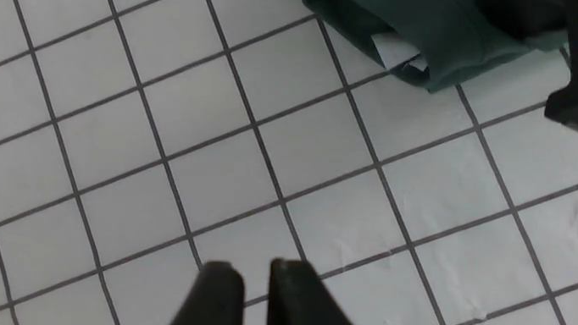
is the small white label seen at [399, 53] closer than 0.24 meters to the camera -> no
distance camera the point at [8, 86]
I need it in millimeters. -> Approximately 380 millimeters.
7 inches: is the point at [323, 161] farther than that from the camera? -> yes
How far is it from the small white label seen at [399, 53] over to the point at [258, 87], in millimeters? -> About 77 millimeters.
